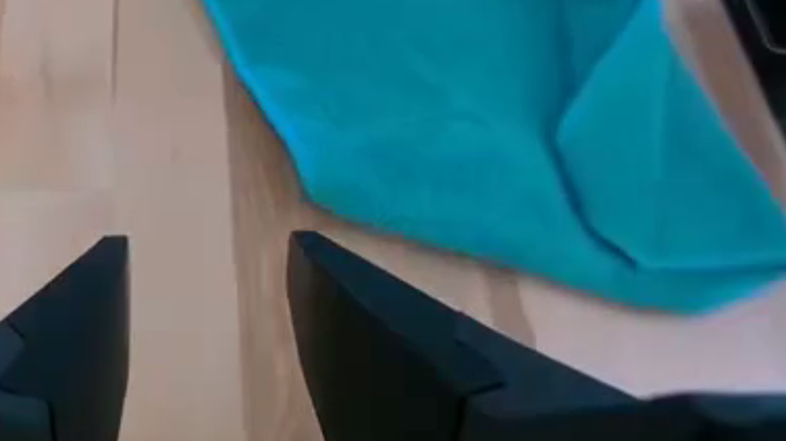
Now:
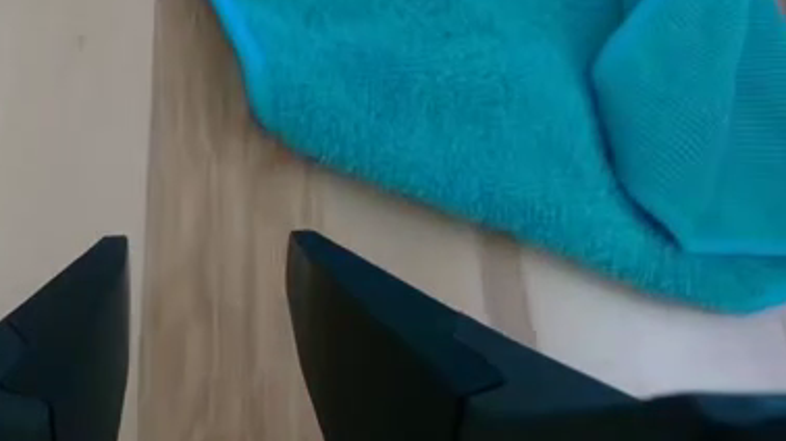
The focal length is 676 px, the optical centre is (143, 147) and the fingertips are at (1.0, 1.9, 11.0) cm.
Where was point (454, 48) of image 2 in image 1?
[448, 134]
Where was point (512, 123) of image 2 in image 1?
[496, 183]
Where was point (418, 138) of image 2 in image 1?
[426, 199]
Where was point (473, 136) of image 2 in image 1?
[467, 194]
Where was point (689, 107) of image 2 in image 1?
[629, 158]
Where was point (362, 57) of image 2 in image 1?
[379, 145]
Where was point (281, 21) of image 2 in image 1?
[317, 124]
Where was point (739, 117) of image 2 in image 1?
[671, 164]
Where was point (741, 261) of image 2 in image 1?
[687, 274]
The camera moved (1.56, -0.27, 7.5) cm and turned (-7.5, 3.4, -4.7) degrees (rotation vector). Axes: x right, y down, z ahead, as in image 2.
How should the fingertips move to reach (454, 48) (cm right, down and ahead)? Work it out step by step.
Same point in image 1: (448, 134)
Lens distortion: small
With the camera's turn undone = (448, 134) rotated by (7.5, -3.4, 4.7) degrees = (407, 69)
Shift in x = 407 - 454 = -47 px
Pixels from centre = 407 - 143 = 264 px
Depth = (focal length * move right - pixels from centre * move ahead) / shift = (676 * 1.56 - 264 * 7.5) / (-47) = (1054.56 - 1980) / (-47) = -925.44 / (-47) = 19.7 cm
Right of the camera = (x - centre x) * depth / focal length = (454 - 143) * 19.7 / 676 = 9.1 cm
Down from the camera = (y - centre y) * depth / focal length = (48 - 147) * 19.7 / 676 = -2.9 cm
Offset = (right, down, depth) - fingertips = (9.1, -2.9, 19.7) - (1.0, 1.9, 11.0) = (8.1, -4.8, 8.7) cm
Is that point where the fingertips would close? no
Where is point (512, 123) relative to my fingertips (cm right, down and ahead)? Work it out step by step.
Same point in image 1: (496, 183)
Lens distortion: small
With the camera's turn undone = (496, 183) rotated by (7.5, -3.4, 4.7) degrees = (446, 121)
Shift in x = 446 - 512 = -66 px
Pixels from centre = 446 - 143 = 303 px
Depth = (focal length * move right - pixels from centre * move ahead) / shift = (676 * 1.56 - 303 * 7.5) / (-66) = (1054.56 - 2272.5) / (-66) = -1217.94 / (-66) = 18.5 cm
Right of the camera = (x - centre x) * depth / focal length = (512 - 143) * 18.5 / 676 = 10.1 cm
Down from the camera = (y - centre y) * depth / focal length = (123 - 147) * 18.5 / 676 = -0.7 cm
Offset = (right, down, depth) - fingertips = (10.1, -0.7, 18.5) - (1.0, 1.9, 11.0) = (9.1, -2.6, 7.5) cm
Is that point where the fingertips would close? no
